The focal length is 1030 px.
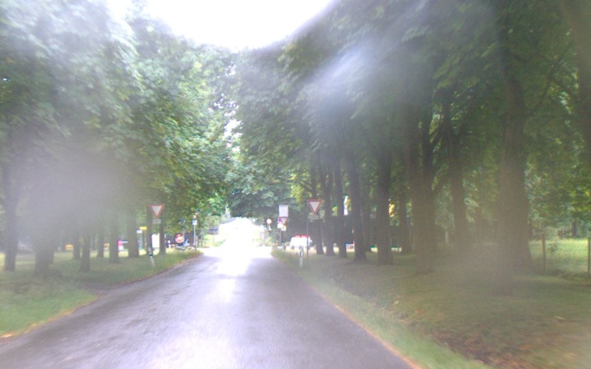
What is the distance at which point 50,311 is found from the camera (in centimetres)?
2036

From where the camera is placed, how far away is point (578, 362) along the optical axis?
13.8 meters

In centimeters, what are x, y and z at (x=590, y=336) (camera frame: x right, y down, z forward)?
(458, 225, 1612)

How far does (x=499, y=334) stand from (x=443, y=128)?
136 feet

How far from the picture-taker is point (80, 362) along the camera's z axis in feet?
39.8

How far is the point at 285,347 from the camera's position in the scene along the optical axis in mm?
13664

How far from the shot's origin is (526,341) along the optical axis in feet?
55.9

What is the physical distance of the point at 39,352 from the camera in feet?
44.2

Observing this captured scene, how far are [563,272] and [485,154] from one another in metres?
9.40

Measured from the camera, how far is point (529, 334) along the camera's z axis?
57.1ft

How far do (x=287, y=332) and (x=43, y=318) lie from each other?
6.44 meters

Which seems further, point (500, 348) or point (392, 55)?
point (392, 55)

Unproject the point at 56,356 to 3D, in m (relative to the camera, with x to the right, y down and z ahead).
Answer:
(-2.97, 2.04, 12.66)

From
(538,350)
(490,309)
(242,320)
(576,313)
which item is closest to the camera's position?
(538,350)

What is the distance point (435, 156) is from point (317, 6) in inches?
1656

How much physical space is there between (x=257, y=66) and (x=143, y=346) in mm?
25141

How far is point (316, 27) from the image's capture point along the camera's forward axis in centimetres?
1850

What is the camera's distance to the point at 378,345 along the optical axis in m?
14.0

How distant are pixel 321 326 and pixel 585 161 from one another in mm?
20382

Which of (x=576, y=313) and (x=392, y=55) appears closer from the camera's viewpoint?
(x=576, y=313)

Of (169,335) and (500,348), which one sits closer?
(169,335)

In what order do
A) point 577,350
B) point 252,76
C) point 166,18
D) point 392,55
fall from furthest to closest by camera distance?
point 252,76 → point 166,18 → point 392,55 → point 577,350

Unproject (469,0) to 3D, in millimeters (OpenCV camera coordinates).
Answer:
(3648, -3662, 21892)
